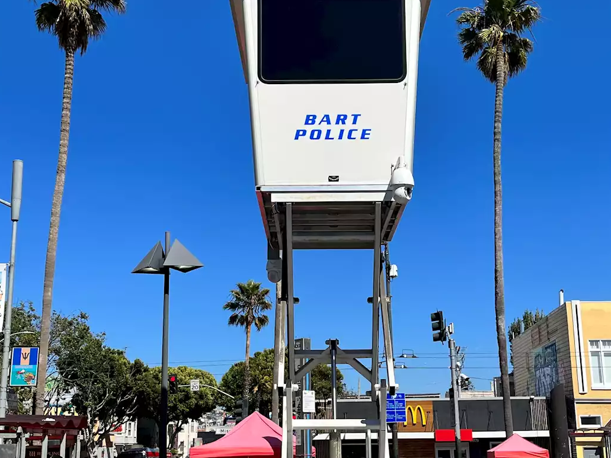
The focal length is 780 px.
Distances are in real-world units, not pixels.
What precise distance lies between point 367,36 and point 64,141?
56.6 feet

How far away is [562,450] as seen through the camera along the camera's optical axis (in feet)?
16.5

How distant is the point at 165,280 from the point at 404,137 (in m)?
6.85

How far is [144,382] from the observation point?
2532 inches

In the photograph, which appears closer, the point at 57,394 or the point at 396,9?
the point at 396,9

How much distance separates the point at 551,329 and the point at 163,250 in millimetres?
31232

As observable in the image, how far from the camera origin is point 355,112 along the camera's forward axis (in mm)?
7609

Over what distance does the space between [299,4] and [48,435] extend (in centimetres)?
1266

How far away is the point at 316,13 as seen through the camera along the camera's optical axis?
779cm

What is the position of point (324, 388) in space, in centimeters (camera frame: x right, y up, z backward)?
(186, -1556, -7569)

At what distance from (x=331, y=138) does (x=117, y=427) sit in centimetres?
6158

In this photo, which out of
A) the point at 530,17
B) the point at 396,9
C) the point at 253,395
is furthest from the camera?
the point at 253,395

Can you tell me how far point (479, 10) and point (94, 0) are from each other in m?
13.9

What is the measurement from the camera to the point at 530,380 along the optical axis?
4580 centimetres

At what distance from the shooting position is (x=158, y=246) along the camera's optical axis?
1302cm

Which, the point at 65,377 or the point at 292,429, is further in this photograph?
the point at 65,377

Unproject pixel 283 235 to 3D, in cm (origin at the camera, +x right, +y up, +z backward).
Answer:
(-24, -7, -837)

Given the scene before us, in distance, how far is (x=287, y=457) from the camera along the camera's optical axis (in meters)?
7.95

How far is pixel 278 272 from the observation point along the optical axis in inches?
350

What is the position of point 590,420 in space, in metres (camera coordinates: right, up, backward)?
(13.30, -8.93, -35.86)

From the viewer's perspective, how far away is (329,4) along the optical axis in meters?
7.79

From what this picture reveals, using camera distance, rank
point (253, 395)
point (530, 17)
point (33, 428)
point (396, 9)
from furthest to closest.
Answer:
point (253, 395)
point (530, 17)
point (33, 428)
point (396, 9)
